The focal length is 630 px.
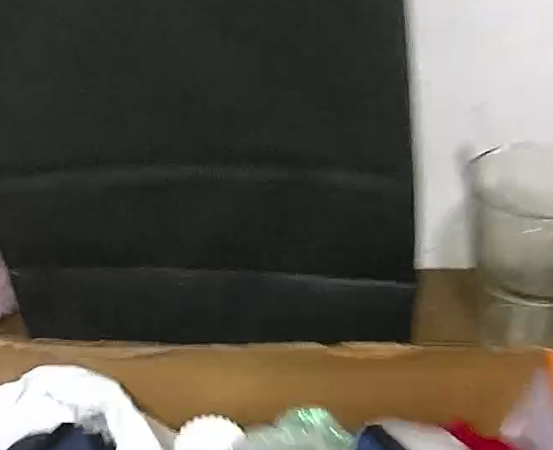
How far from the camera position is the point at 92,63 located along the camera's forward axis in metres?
0.30

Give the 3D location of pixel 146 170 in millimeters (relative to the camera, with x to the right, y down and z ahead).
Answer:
(-68, -29, 326)

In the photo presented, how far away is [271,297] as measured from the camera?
348mm

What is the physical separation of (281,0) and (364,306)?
16.5 centimetres

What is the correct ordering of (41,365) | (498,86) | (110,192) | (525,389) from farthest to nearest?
(498,86) → (110,192) → (41,365) → (525,389)

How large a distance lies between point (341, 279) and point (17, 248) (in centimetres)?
20.0

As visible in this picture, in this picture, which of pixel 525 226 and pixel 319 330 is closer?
pixel 525 226

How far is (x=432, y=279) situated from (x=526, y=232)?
139mm

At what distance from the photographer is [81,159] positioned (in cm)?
33.0

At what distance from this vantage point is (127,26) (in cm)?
29.0

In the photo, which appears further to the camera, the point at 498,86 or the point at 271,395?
the point at 498,86

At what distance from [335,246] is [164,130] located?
105mm

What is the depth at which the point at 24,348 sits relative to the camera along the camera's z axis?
0.31 metres

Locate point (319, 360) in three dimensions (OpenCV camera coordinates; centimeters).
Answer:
(1.9, 6.0, 27.5)

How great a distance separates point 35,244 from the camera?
364 millimetres

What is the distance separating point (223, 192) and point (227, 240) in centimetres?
2.9

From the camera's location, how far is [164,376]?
29.4cm

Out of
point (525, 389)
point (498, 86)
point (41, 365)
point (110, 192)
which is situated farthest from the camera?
point (498, 86)

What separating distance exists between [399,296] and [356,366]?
6.7 cm

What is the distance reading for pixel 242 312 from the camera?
35.7 centimetres

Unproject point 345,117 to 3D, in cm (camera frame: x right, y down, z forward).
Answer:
(3.2, -5.0, 28.6)

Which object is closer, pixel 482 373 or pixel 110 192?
pixel 482 373

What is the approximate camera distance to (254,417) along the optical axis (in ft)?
0.97
